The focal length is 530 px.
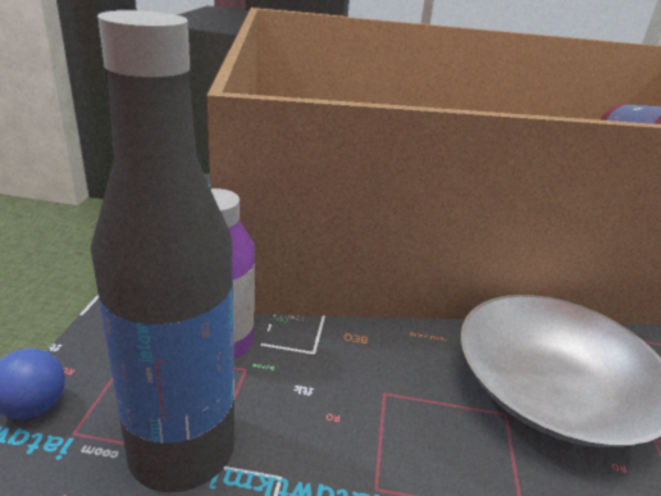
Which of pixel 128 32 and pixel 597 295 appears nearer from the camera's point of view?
pixel 128 32

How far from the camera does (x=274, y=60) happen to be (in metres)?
0.692

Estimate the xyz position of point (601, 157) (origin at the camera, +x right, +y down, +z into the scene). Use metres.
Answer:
(0.189, -0.063, 0.362)

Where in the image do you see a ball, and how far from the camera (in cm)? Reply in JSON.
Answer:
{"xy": [24, 383], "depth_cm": 29.6}

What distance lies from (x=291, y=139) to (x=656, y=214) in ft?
0.912

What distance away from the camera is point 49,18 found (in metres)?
1.506

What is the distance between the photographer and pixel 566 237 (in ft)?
1.298

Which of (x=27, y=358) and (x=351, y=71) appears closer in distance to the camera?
(x=27, y=358)

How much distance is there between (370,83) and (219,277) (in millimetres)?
548

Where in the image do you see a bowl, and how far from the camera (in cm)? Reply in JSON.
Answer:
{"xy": [570, 371], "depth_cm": 38.3}

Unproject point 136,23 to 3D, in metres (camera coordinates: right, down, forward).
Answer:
(-0.065, -0.076, 0.178)

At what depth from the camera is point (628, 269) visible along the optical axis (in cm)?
41.5

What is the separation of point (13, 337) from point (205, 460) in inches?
46.16

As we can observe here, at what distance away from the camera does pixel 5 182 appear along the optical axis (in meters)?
1.786

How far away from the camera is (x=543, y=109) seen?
0.748 meters

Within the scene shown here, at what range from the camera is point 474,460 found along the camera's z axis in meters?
0.315

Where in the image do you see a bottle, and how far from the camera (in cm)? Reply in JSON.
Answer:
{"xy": [163, 264], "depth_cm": 21.2}

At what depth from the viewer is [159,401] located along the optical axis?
24.8 centimetres

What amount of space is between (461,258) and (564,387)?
11.5 centimetres

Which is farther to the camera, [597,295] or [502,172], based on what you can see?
[597,295]
